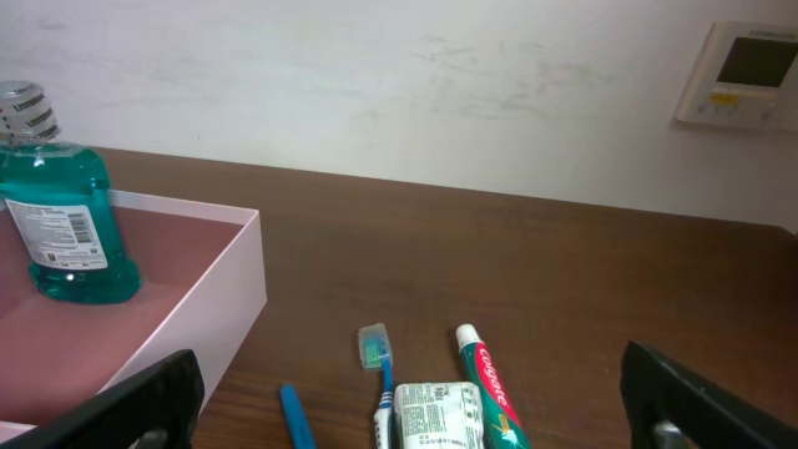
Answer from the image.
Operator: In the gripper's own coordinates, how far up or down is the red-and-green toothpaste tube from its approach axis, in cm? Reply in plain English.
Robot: 15.1 cm down.
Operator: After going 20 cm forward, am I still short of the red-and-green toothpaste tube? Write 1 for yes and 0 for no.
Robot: 0
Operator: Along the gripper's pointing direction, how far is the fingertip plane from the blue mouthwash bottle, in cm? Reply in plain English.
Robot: About 19.1 cm.
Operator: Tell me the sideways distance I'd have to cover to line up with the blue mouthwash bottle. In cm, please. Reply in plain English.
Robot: From here, 23.6 cm to the left.
